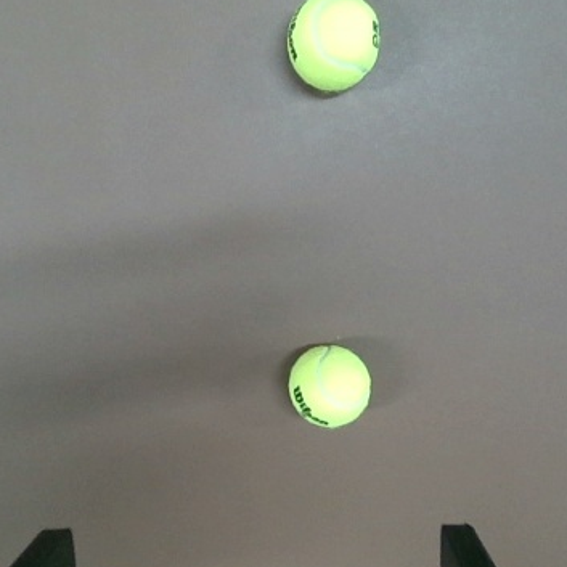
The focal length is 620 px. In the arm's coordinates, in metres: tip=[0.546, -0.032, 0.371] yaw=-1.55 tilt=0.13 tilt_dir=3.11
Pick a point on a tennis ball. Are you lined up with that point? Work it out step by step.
Tennis ball: pixel (333, 31)
Going straight down, the gripper lands at: (284, 275)
Gap right in the image ~ 0.038 m
Gap up in the image ~ 0.180 m
Image right, in the arm's axes = (cos(yaw), sin(yaw)) = (cos(-1.55), sin(-1.55)) = (0.021, -1.000)
Image up, in the arm's axes = (-sin(yaw), cos(yaw)) = (1.000, 0.021)
Move = gap right * image right + gap up * image up = 0.038 * (0.021, -1.000) + 0.180 * (1.000, 0.021) = (0.181, -0.034) m
Goal = tip + move = (0.546, -0.032) + (0.181, -0.034) = (0.727, -0.066) m
Distance to move = sqrt(0.181**2 + (-0.034)**2) = 0.184 m
Lined up (within 0.02 m)? 0.184 >= 0.02, so no
